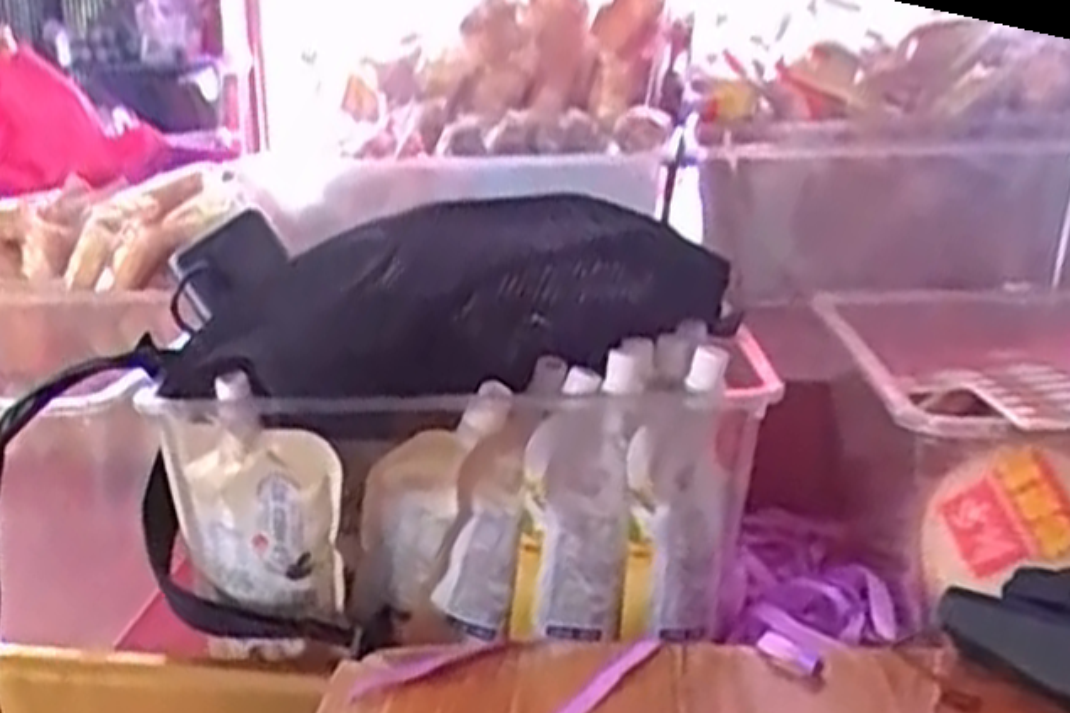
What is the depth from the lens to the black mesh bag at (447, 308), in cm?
65.2
